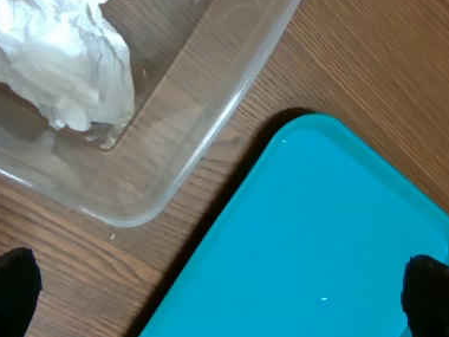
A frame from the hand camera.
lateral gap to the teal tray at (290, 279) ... 6.3 centimeters right.
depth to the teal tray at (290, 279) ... 34.7 centimeters.
